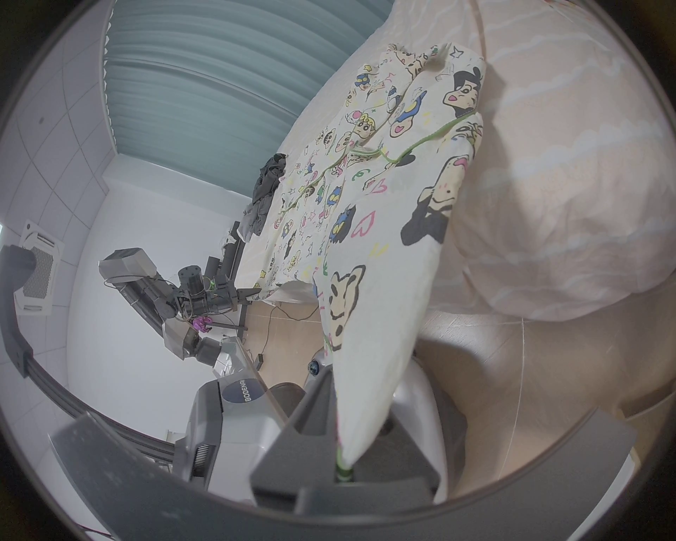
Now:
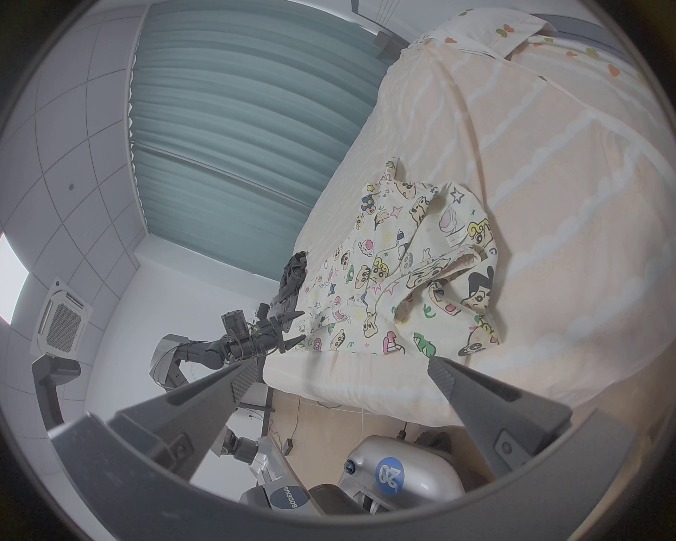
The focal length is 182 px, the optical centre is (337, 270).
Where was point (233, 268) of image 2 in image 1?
[208, 184]
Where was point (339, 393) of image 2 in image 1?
[306, 268]
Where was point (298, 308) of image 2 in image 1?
[272, 207]
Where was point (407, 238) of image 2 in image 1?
[399, 92]
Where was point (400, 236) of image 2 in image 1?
[393, 91]
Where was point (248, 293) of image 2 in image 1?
[222, 210]
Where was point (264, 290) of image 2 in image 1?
[239, 207]
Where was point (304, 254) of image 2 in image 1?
[284, 156]
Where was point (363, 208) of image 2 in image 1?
[357, 84]
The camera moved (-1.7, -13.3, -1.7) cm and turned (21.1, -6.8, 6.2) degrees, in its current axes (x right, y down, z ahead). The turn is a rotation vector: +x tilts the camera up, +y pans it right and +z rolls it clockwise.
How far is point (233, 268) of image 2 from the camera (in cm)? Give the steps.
In image 1: (208, 184)
Lens distortion: too large to triangulate
Depth by eye ≈ 277.7 cm
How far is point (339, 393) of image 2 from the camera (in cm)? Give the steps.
In image 1: (306, 268)
Lens distortion: too large to triangulate
Depth by eye ≈ 33.2 cm
